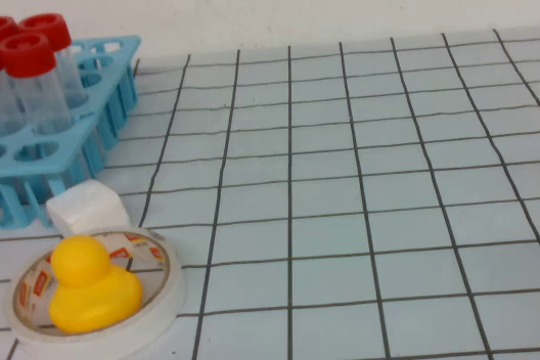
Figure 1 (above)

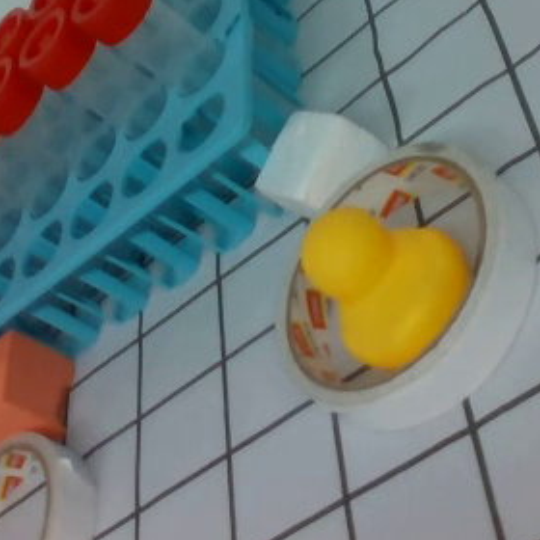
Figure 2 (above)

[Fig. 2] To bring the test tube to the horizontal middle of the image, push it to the right.
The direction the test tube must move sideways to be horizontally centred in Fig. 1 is right.
